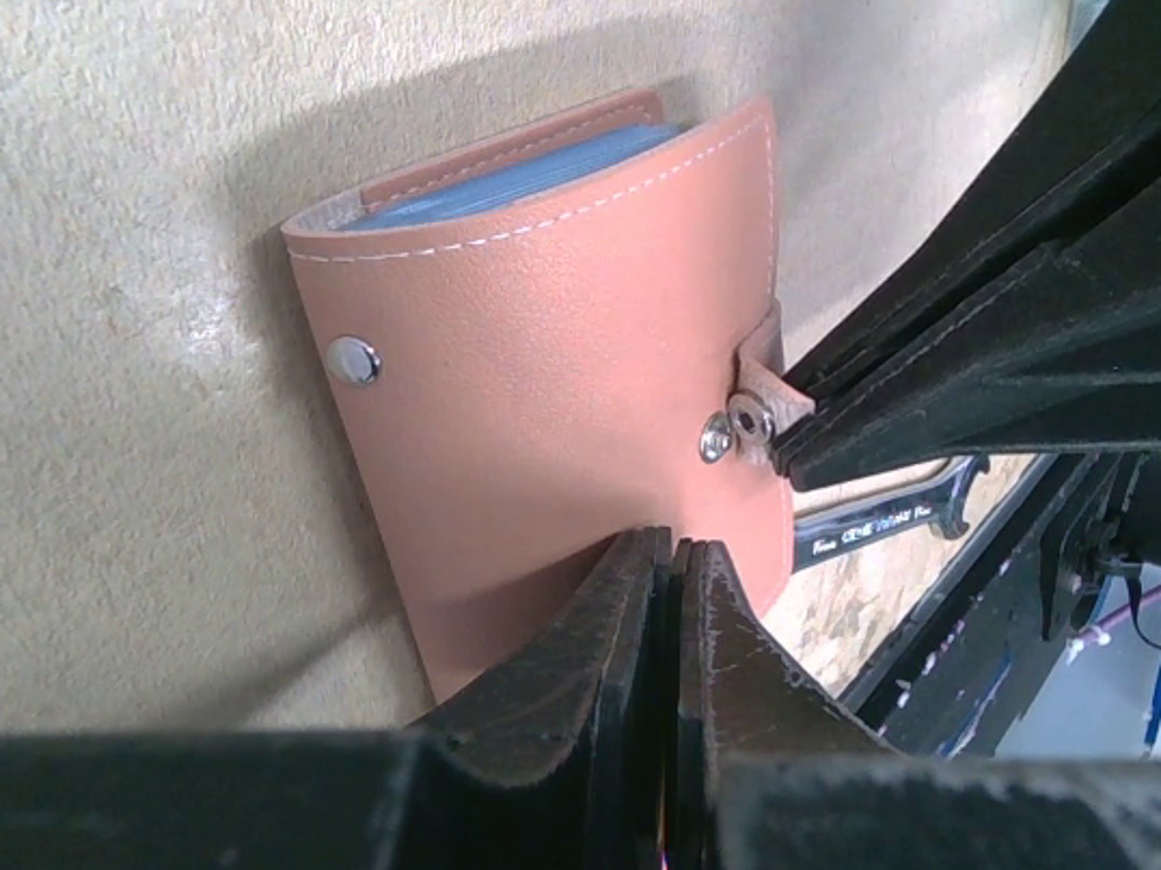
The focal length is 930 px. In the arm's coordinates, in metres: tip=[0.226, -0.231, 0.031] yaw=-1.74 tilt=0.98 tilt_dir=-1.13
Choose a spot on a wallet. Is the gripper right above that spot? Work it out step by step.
Wallet: at (544, 318)
Where the gripper would land: (549, 500)
Error right in the image: about -0.023 m
Error up in the image: about 0.043 m
Image right, in the arm's axes = (cos(yaw), sin(yaw)) = (cos(-1.74), sin(-1.74)) = (-0.168, -0.986)
Image up, in the arm's axes = (-sin(yaw), cos(yaw)) = (0.986, -0.168)
Move = error right * image right + error up * image up = -0.023 * (-0.168, -0.986) + 0.043 * (0.986, -0.168) = (0.046, 0.015) m
Target = tip + move = (0.226, -0.231) + (0.046, 0.015) = (0.272, -0.216) m
Length of the move = sqrt(0.046^2 + 0.015^2) = 0.048 m
Lined up (within 0.02 m)? 0.048 >= 0.02, so no
